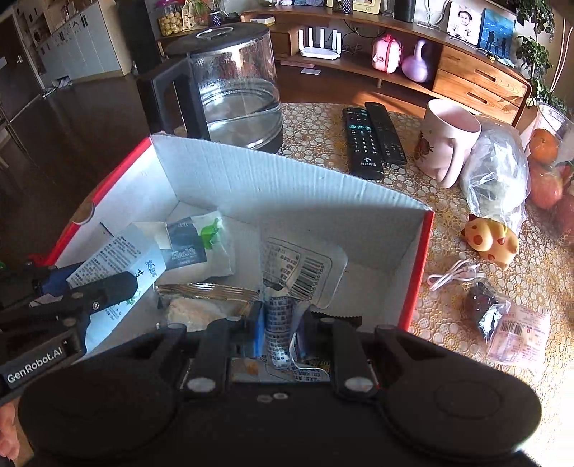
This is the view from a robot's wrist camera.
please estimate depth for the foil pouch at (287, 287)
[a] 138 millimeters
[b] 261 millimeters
[a] 138 millimeters
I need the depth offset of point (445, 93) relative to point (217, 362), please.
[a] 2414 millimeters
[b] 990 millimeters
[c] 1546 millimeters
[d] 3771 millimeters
[b] 990 millimeters
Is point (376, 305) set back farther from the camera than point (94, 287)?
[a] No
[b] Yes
[b] Yes
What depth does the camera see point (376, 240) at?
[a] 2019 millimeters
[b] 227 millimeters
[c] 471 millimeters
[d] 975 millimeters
[b] 227 millimeters
